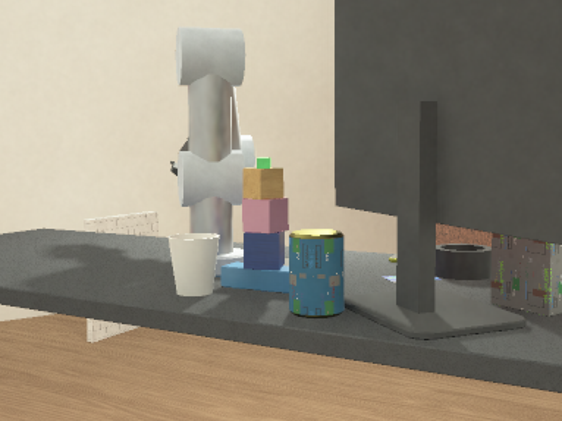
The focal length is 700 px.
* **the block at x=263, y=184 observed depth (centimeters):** 108
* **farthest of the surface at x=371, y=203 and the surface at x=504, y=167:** surface at x=371, y=203
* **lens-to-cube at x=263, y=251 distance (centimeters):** 108
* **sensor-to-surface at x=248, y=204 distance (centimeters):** 109
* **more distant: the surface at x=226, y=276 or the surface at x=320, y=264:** surface at x=226, y=276
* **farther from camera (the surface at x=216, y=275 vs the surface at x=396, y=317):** surface at x=216, y=275
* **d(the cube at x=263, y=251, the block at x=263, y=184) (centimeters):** 10
